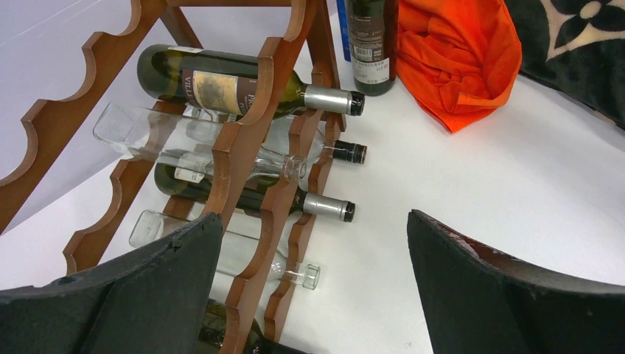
If this photo were rotated 180 degrees, would the wine rack at 53,119 end up left of centre?

No.

Suppose the arm on whichever side of the frame is closer handles the wine rack at 53,119. Is that the left-side arm?

Yes.

